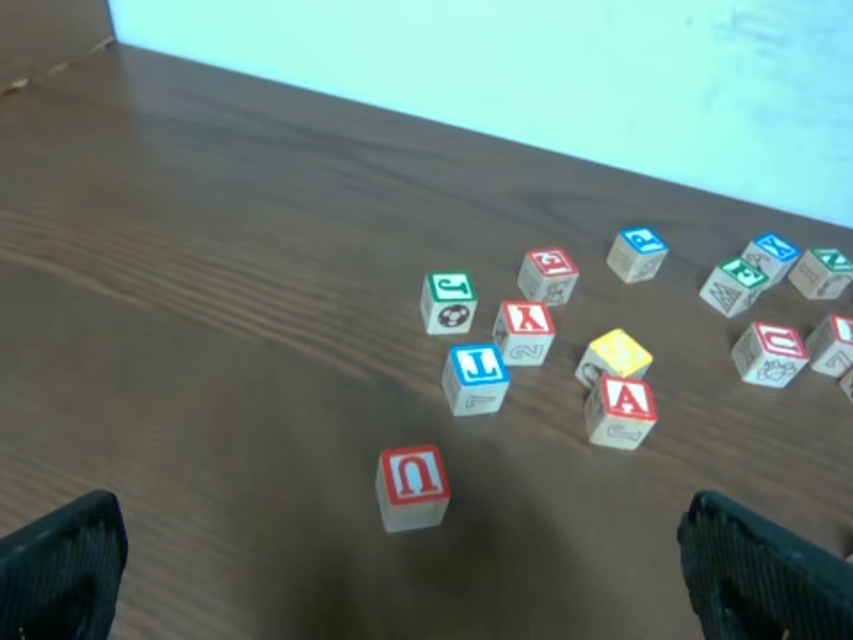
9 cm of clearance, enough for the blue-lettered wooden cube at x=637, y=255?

Yes

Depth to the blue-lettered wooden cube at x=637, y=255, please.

Around 435 mm.

